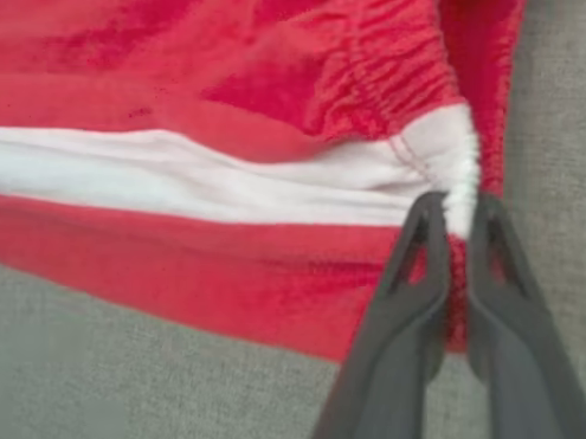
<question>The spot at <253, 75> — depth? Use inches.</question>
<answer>About 6.5 inches</answer>
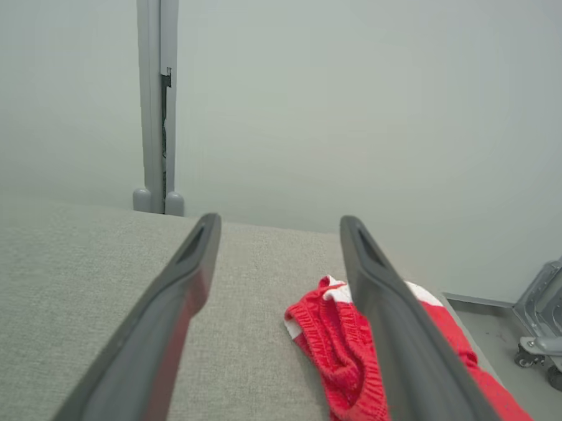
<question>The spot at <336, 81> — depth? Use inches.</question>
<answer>About 21.8 inches</answer>
